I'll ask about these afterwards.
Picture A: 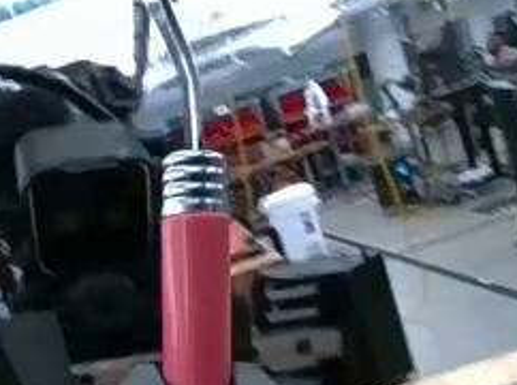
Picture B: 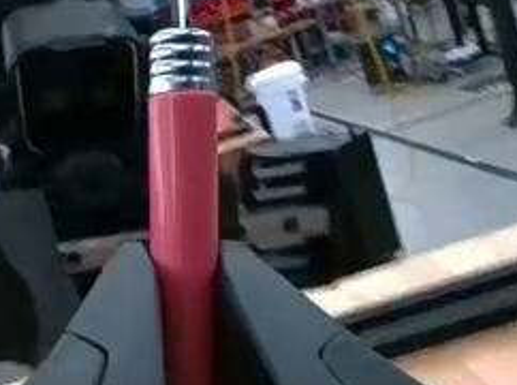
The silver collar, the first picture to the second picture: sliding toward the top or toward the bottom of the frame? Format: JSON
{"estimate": "toward the top"}
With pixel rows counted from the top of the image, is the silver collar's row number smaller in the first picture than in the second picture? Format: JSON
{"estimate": "no"}
